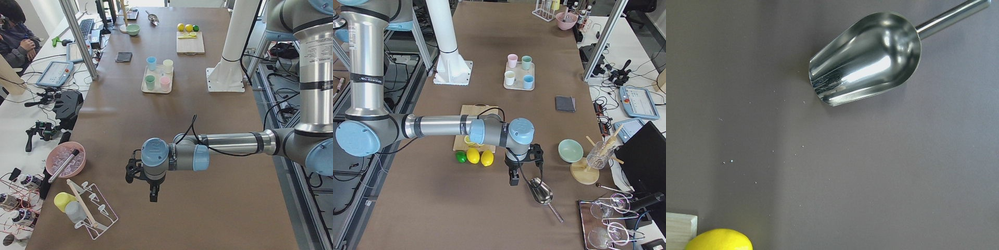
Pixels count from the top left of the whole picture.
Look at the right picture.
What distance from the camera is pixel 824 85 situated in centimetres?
33.0

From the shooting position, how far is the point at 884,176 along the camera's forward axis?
35.6cm

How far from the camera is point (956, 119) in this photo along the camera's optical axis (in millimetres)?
355

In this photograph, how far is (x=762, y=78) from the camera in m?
0.34

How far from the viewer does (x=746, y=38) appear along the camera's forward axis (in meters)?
0.33

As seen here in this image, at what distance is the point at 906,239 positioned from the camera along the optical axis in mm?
365

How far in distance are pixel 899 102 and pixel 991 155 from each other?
163 millimetres

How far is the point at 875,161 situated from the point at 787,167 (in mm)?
128

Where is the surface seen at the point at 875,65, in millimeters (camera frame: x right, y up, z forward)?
(57, 78, 320)

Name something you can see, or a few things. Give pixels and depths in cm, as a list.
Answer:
- metal scoop (867, 57): 31.8 cm

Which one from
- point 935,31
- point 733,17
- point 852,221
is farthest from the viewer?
point 852,221

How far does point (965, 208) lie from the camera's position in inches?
14.42

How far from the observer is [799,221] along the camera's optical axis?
354mm

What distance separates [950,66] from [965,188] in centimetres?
18.5

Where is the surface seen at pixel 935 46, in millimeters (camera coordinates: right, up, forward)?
(147, 112, 346)

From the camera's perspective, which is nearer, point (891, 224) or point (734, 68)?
point (734, 68)

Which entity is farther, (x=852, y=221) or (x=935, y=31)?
(x=852, y=221)

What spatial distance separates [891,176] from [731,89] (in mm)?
262
